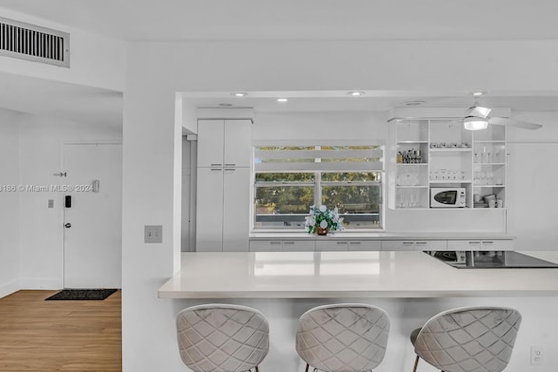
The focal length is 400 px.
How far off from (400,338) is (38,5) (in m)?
2.81

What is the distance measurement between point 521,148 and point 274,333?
4.26 m

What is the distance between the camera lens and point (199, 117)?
193 inches

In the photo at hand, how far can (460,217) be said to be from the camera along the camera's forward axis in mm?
5100

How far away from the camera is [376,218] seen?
5.44m

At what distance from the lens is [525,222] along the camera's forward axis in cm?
512

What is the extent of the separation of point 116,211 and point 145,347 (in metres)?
2.98

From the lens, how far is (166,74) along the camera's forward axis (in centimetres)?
257

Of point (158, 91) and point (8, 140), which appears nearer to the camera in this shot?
point (158, 91)

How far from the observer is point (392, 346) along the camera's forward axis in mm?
2553

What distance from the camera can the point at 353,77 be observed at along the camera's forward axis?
2.55 metres

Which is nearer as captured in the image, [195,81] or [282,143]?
[195,81]

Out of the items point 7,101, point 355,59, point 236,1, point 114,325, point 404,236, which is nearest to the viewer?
point 236,1

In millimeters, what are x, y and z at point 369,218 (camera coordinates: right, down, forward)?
(1226, 441, 5448)

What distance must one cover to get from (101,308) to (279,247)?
2099mm

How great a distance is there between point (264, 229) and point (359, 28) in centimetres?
343

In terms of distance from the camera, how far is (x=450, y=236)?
4752 mm

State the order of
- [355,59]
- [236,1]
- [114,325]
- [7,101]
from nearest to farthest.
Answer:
[236,1]
[355,59]
[7,101]
[114,325]

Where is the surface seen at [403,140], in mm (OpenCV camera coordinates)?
(1604, -589, 5198)

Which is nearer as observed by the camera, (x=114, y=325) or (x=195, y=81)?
(x=195, y=81)

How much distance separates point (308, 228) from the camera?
480 centimetres

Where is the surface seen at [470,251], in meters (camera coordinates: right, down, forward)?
(1.65, 0.56, 3.47)

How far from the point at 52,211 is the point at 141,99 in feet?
11.1
